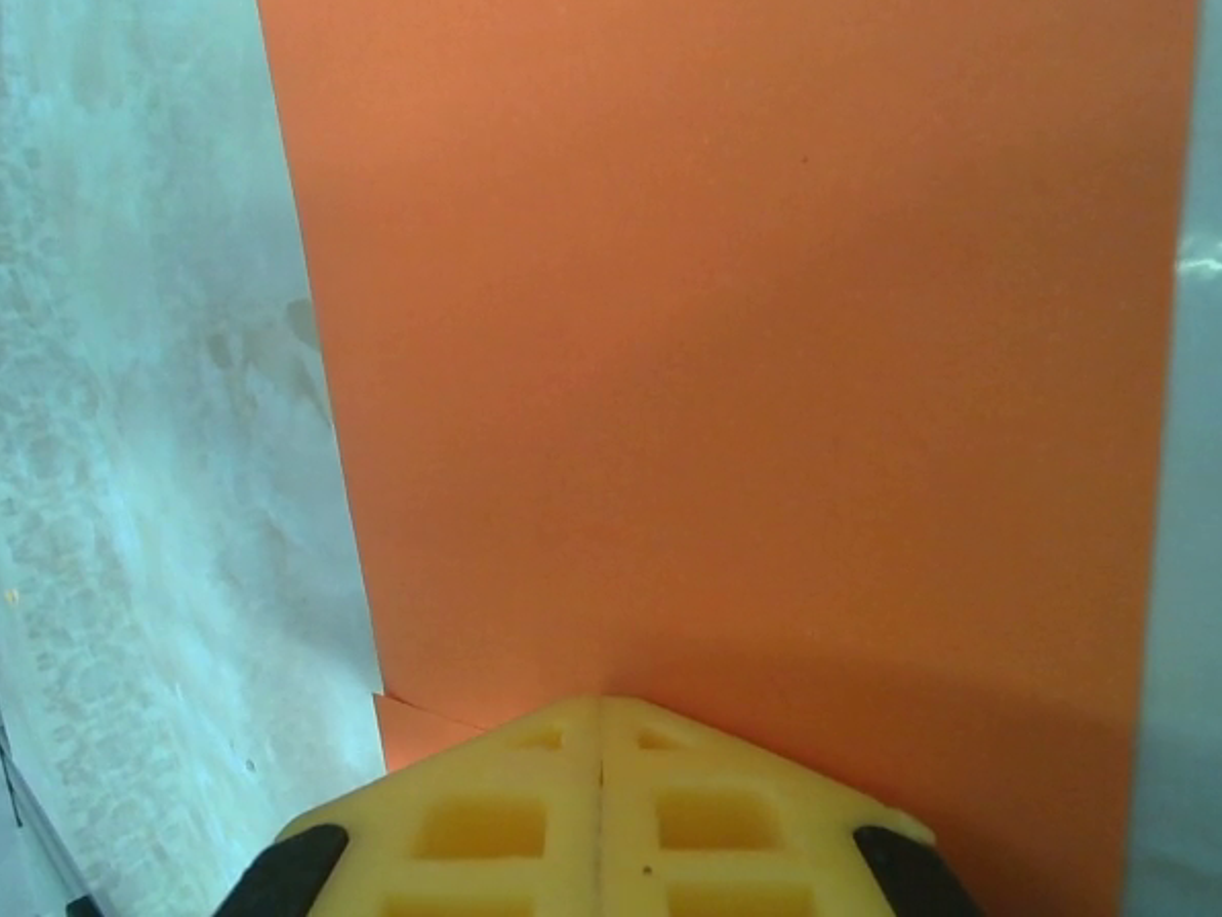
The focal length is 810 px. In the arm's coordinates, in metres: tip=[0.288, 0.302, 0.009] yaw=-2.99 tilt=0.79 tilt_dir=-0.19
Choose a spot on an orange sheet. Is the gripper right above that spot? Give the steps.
Orange sheet: pixel (741, 259)
Spot straight below the gripper: (615, 734)
Offset right in the picture ≈ 0.017 m
Offset up in the picture ≈ 0.054 m
Picture right, in the arm's axes = (cos(yaw), sin(yaw)) = (cos(-2.99), sin(-2.99)) = (-0.989, -0.151)
Picture up, in the arm's axes = (-sin(yaw), cos(yaw)) = (0.151, -0.989)
Move = offset right * picture right + offset up * picture up = 0.017 * (-0.989, -0.151) + 0.054 * (0.151, -0.989) = (-0.009, -0.056) m
Target = tip + move = (0.288, 0.302) + (-0.009, -0.056) = (0.279, 0.246) m
Distance to move = sqrt((-0.009)^2 + (-0.056)^2) = 0.057 m
Lined up (within 0.02 m)? 0.057 >= 0.02, so no
